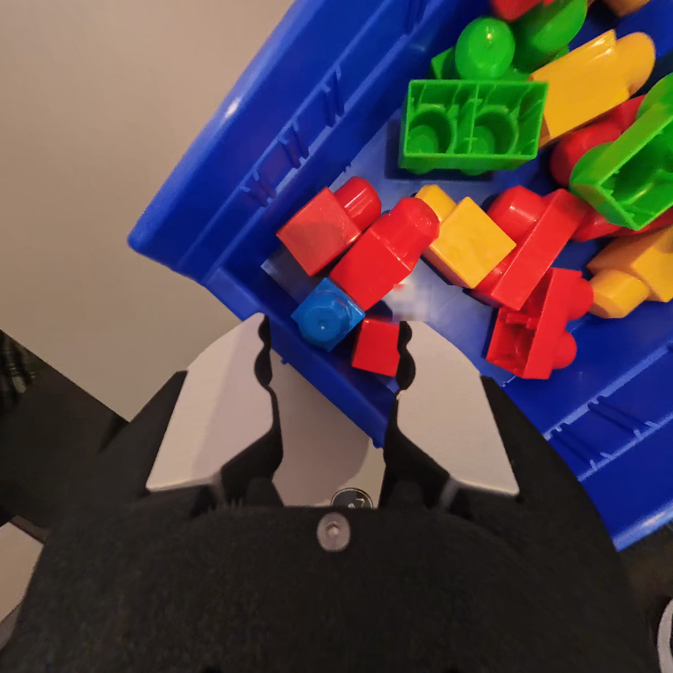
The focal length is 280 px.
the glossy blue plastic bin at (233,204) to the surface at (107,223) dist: 13.6 cm
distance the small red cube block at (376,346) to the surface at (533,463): 10.9 cm
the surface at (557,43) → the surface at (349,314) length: 15.5 cm
